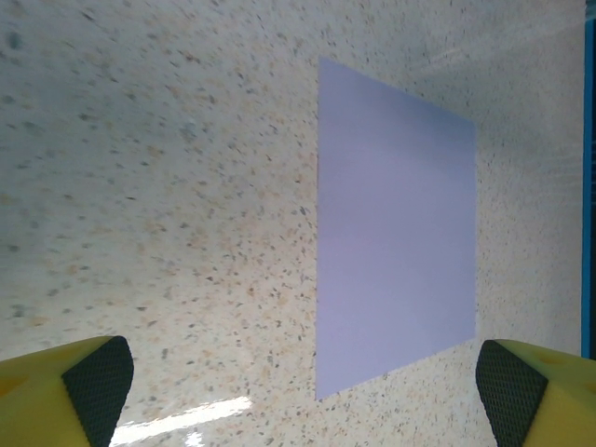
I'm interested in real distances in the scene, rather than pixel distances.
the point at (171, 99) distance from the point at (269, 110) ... 51 mm
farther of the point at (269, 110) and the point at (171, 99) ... the point at (269, 110)
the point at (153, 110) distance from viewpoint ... 148 mm
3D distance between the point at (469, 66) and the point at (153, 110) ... 298 mm
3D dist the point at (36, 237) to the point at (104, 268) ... 25 mm
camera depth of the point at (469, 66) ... 328 mm
